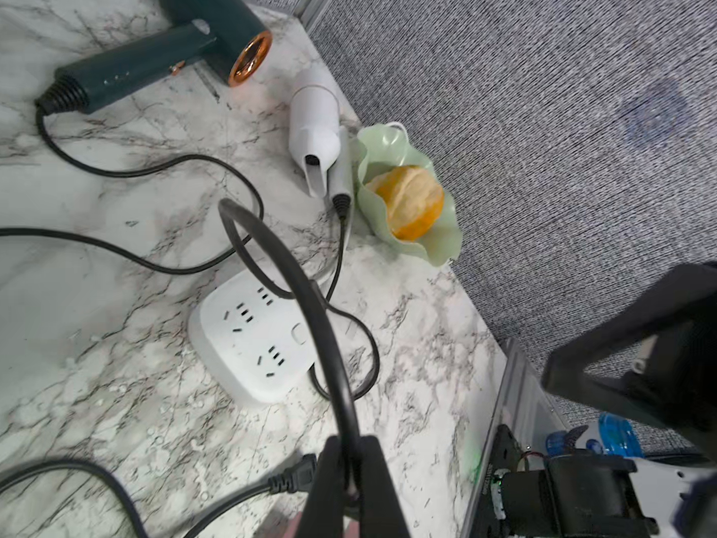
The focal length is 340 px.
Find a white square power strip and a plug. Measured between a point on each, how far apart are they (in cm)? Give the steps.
White square power strip: pixel (250, 336), depth ≈ 26.3 cm
Plug: pixel (294, 480), depth ≈ 7.3 cm
Difference in the image plane ≈ 6.3 cm
Depth difference = 26.3 - 7.3 = 19.0 cm
Total distance = √(difference in the image plane² + depth difference²) = √(6.3² + 19.0²) = 20.0 cm
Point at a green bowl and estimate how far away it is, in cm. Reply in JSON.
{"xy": [385, 150], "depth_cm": 54.4}
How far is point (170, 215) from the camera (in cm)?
29.3
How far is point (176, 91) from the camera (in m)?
0.351
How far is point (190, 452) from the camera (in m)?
0.232
